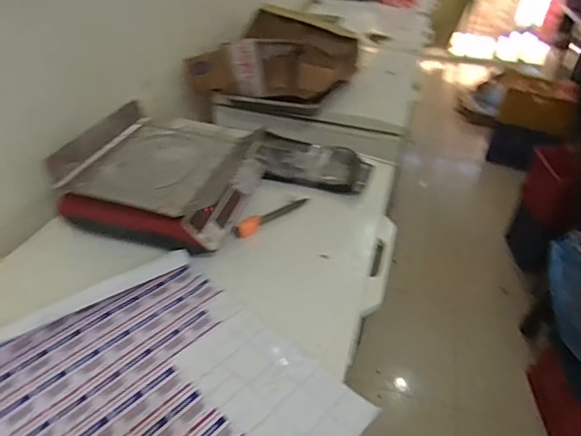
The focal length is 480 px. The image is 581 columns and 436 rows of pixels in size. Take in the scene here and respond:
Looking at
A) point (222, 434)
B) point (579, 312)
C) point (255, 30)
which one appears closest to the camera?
point (222, 434)

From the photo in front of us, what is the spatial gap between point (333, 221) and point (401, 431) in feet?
3.64

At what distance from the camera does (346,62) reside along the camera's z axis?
1.61 metres

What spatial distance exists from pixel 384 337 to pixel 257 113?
106.6 cm

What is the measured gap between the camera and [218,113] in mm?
1603

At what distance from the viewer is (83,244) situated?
89.4cm

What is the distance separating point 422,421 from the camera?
1.76 m

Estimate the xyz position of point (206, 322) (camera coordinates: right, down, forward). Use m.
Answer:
(-0.138, 0.171, 0.786)

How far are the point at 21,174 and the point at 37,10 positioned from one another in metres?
0.29

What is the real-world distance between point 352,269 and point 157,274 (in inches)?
14.64

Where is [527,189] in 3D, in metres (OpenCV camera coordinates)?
(1.259, -0.154, 2.638)

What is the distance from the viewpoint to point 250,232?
0.99m

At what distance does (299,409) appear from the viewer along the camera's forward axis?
0.69 metres

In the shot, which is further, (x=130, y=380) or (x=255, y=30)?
(x=255, y=30)

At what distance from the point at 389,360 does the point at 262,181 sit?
1.21 m

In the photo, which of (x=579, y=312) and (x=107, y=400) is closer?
(x=107, y=400)

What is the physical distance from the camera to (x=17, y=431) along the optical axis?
0.61 m

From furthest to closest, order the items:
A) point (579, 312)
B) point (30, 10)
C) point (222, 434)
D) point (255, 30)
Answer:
point (255, 30) > point (579, 312) > point (30, 10) > point (222, 434)

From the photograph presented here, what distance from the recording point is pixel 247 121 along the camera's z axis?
5.301 feet

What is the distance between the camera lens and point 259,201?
41.29 inches

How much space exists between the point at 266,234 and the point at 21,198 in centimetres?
47.3

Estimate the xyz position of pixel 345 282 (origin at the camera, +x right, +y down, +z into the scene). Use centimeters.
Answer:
(10.3, 12.2, 92.1)

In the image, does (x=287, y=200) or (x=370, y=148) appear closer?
(x=287, y=200)
